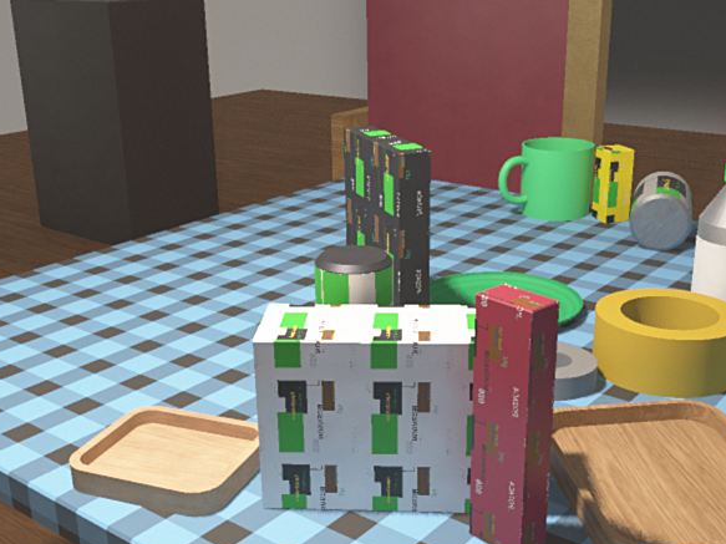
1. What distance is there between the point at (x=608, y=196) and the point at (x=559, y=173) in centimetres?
6 centimeters
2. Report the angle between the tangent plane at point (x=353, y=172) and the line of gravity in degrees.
0 deg
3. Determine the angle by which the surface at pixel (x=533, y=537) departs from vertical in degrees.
0 deg
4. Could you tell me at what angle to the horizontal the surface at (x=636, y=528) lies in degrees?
0 deg
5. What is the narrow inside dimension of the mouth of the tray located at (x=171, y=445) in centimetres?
8 centimeters
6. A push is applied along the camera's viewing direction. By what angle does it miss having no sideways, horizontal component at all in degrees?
71 deg
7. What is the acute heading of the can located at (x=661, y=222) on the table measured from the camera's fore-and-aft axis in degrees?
18 deg
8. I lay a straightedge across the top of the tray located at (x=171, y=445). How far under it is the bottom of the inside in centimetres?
1 centimeter
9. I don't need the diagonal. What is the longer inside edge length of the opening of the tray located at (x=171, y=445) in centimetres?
10 centimeters
